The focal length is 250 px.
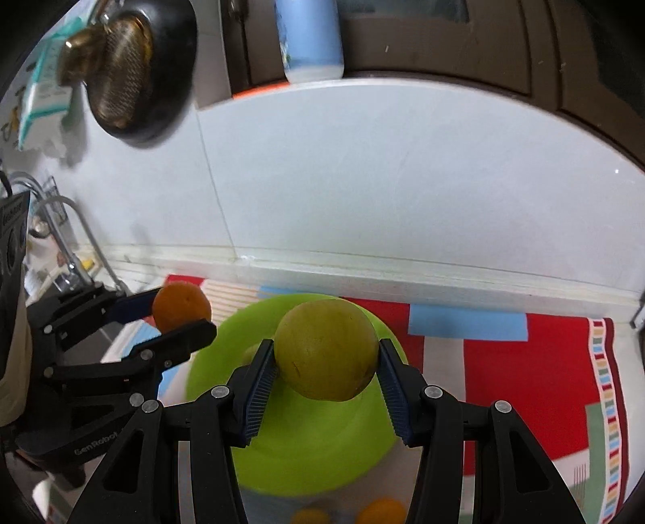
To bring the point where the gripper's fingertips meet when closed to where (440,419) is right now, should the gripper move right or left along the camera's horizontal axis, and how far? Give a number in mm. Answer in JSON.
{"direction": "right", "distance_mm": 32}

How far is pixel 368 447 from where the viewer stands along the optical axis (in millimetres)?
161

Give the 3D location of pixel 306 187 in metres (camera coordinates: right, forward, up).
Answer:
(-0.019, 0.238, 0.090)

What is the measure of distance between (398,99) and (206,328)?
220 millimetres

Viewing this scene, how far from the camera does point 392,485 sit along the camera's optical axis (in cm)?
14.4

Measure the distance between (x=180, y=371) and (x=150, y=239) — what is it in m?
0.255

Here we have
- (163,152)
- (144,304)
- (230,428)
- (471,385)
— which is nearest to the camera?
(230,428)

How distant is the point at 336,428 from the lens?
18.5 cm

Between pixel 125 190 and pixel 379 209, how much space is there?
399mm

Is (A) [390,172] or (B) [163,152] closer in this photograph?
(A) [390,172]

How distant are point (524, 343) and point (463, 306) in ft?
0.304

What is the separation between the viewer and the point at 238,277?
1.084ft

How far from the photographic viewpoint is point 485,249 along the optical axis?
0.746 ft

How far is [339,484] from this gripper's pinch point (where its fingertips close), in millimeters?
118

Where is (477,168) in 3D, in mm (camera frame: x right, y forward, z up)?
(136, 178, 98)

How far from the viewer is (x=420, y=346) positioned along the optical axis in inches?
9.61

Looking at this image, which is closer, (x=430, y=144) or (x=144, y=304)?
(x=144, y=304)

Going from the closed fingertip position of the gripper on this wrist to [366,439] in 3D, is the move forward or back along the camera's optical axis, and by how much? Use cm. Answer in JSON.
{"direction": "forward", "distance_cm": 3.8}

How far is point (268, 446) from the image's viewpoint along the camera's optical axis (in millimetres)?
175

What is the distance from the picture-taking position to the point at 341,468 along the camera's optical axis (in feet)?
0.489

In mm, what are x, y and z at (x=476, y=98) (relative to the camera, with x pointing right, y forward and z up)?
(124, 137, 148)

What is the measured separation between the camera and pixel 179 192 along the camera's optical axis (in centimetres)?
27.7

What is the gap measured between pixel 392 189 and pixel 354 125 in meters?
0.069

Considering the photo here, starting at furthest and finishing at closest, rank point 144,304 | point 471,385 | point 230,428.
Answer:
point 471,385
point 144,304
point 230,428

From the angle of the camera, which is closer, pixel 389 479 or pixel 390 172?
pixel 389 479

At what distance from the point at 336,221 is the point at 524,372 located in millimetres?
269

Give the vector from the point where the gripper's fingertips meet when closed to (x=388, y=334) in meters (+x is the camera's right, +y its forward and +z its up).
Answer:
(0.061, 0.111, -0.021)
